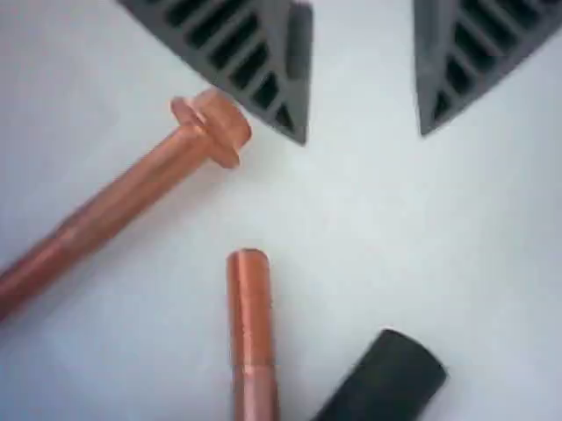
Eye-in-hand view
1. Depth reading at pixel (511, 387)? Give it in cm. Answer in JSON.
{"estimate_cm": 23.6}
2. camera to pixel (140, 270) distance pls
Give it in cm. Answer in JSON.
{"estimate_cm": 22.0}
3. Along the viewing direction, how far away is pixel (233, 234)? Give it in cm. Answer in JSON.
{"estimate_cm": 20.9}
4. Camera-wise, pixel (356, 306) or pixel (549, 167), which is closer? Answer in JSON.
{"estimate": "pixel (549, 167)"}
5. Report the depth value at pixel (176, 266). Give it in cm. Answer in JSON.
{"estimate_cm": 21.8}
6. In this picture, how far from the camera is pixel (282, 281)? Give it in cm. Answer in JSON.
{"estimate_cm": 21.8}
